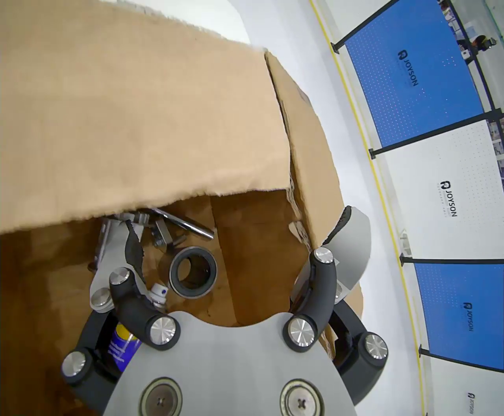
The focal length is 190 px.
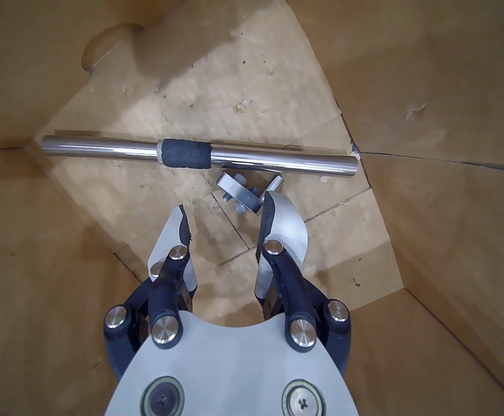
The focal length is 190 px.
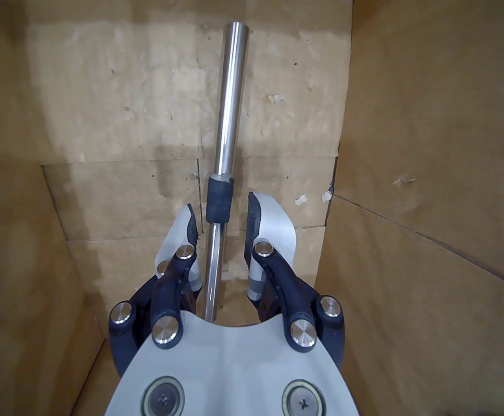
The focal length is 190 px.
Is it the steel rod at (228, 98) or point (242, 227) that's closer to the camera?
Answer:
The steel rod at (228, 98).
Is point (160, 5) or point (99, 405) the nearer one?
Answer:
Point (160, 5).
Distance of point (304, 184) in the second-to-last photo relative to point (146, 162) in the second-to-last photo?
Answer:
0.13 m.
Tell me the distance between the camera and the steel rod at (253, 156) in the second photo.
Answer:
0.14 m.
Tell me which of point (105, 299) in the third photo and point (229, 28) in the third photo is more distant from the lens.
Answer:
Point (105, 299) in the third photo.
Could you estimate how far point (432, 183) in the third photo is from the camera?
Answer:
0.09 m.
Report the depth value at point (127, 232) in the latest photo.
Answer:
0.15 m.
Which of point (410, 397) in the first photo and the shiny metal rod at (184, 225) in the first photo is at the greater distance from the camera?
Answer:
Point (410, 397) in the first photo.
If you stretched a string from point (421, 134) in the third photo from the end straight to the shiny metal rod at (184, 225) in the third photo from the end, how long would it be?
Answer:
2.72 m.
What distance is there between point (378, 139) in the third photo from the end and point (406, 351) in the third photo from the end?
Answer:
2.63 m.
